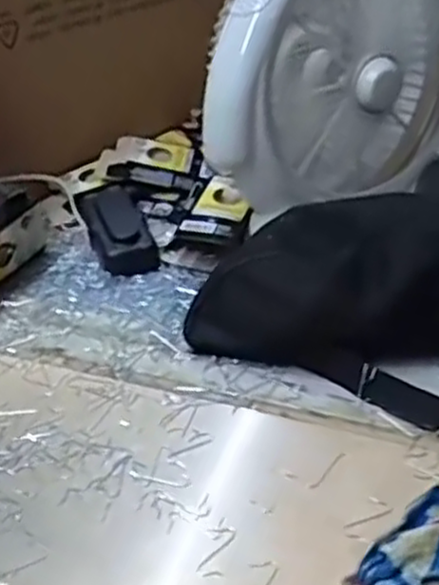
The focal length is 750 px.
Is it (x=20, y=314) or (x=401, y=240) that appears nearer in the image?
(x=401, y=240)

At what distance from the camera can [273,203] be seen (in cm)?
63.3

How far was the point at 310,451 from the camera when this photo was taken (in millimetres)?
479

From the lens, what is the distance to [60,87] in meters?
0.860

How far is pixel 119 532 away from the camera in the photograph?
0.440 m

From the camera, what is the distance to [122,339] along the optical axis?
583mm

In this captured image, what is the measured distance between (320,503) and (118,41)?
0.554 metres

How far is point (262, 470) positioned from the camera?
1.535ft

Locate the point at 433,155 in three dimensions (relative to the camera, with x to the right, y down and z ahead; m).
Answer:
(0.192, -0.120, 0.701)

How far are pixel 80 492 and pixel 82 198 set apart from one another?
1.131ft

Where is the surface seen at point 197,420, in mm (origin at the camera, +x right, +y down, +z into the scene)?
(-15, 88, 506)

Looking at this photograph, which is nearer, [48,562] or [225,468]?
[48,562]

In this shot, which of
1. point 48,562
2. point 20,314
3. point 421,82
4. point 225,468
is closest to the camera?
point 48,562

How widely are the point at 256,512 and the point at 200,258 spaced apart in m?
0.251

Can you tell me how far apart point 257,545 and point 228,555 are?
0.018m

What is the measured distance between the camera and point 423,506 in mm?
341

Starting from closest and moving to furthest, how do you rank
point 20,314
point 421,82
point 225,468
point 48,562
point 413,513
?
point 413,513 → point 48,562 → point 225,468 → point 20,314 → point 421,82

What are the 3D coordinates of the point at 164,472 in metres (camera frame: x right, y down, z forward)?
(-0.035, 0.116, 0.473)

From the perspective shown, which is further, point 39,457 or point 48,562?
point 39,457

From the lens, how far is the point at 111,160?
76.8 cm

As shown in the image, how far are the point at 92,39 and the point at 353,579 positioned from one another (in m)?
0.642

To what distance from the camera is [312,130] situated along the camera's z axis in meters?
0.681
